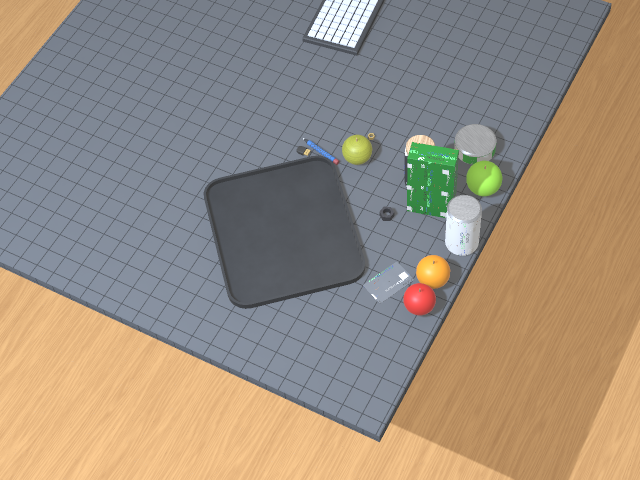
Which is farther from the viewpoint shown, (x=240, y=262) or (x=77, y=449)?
(x=77, y=449)

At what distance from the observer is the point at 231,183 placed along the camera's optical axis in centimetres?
253.0

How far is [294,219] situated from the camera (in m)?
2.47

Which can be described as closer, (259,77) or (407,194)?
(407,194)

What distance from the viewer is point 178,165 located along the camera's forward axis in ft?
8.42

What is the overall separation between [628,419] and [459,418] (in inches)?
16.48

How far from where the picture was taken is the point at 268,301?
2364 millimetres

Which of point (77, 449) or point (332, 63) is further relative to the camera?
point (77, 449)

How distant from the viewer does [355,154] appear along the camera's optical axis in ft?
8.20

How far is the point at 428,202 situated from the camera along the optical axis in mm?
2427

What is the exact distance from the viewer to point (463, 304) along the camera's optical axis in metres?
3.26

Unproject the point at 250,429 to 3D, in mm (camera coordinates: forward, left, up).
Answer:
(3097, 175, -478)

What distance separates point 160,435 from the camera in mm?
3102

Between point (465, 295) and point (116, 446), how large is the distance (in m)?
0.99

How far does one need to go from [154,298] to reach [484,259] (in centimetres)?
121.5

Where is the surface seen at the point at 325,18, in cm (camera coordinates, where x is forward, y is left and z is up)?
(274.7, -1.2, 49.6)

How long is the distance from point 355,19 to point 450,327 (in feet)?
2.98
